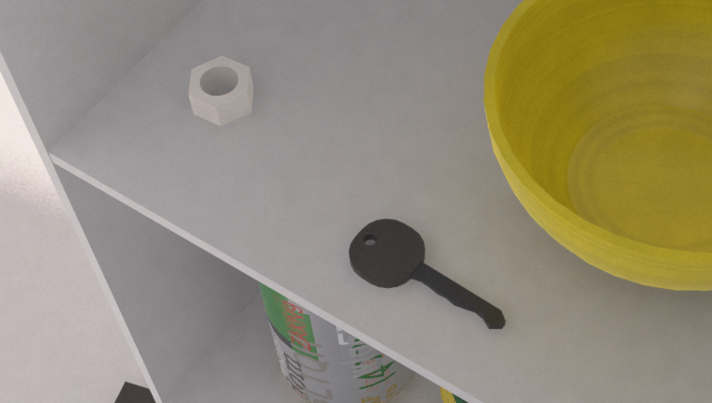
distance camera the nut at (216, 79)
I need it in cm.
40.0 cm
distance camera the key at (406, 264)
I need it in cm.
35.4 cm
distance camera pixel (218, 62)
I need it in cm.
39.6 cm
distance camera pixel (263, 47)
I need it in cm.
41.3 cm
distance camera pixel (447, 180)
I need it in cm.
37.4 cm
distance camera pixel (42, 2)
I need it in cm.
35.8 cm
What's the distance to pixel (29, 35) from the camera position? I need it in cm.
36.0 cm
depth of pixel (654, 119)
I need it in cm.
37.7 cm
